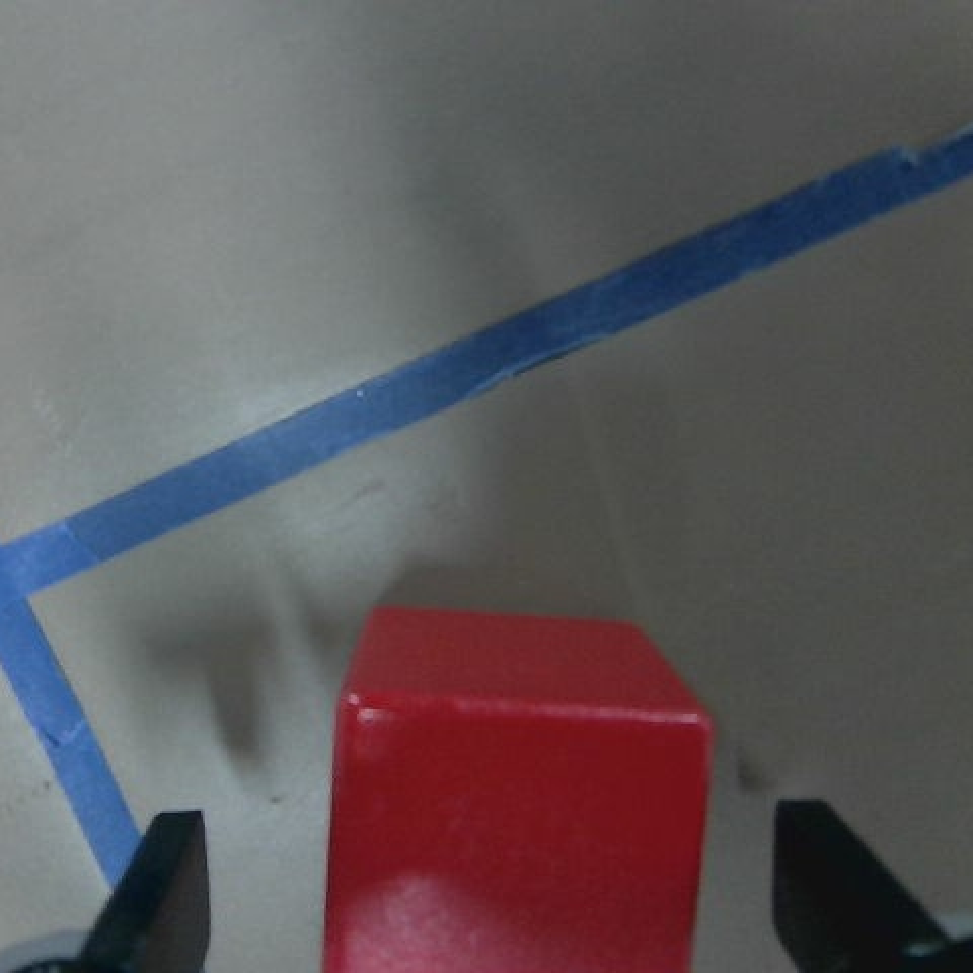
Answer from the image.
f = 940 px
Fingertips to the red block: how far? 1.7 inches.
